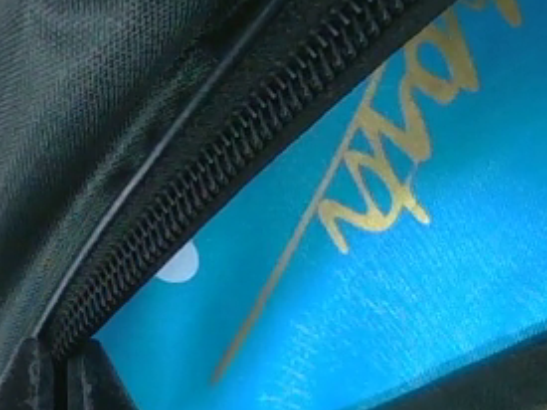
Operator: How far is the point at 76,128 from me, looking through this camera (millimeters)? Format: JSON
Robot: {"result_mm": 128}
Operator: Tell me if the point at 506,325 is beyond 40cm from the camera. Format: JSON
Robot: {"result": false}
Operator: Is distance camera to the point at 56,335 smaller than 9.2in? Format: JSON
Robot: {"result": true}
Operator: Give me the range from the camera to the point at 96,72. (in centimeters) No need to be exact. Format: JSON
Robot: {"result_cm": 12}
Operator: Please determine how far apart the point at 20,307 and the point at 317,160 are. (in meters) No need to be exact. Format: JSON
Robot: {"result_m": 0.07}
